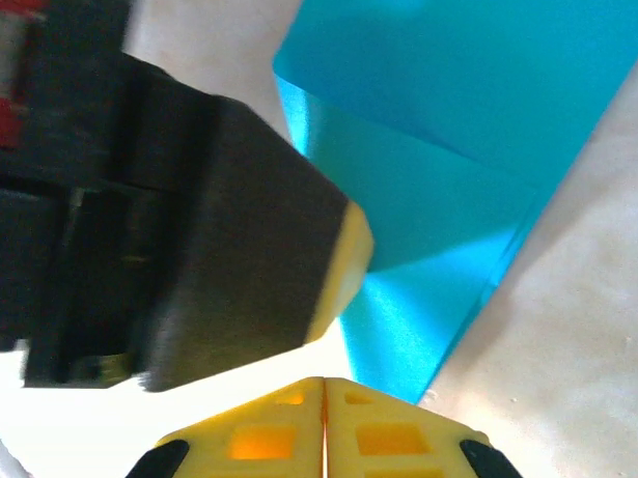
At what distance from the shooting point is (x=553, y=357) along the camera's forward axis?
107mm

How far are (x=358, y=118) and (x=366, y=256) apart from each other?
1.76 inches

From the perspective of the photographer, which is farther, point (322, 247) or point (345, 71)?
point (345, 71)

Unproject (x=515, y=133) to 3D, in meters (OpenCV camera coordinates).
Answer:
(0.053, -0.028, 0.109)

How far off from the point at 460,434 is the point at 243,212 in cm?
5.3

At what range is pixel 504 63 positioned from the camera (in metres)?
0.109

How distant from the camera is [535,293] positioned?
0.356 feet

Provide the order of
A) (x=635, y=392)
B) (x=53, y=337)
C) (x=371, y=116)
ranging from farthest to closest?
(x=371, y=116), (x=635, y=392), (x=53, y=337)

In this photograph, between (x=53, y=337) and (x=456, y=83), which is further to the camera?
(x=456, y=83)

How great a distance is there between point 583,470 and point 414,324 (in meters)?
0.057

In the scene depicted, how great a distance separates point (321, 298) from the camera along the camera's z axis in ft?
0.306

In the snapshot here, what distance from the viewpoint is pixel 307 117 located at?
5.37 inches

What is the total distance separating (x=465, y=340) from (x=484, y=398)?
0.68 inches

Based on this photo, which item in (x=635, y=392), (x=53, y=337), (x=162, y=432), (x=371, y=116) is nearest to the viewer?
(x=53, y=337)

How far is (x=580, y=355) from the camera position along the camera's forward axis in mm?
104

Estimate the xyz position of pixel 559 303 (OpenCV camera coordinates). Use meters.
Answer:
(0.064, 0.017, 0.106)

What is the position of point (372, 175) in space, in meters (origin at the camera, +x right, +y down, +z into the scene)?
(0.017, -0.020, 0.127)

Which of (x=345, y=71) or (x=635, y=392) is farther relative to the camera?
(x=345, y=71)

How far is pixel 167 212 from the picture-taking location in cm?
7.7

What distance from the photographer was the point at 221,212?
7.5cm

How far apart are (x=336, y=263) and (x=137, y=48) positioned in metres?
0.140

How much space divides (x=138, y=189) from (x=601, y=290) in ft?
0.361

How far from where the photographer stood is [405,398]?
125mm
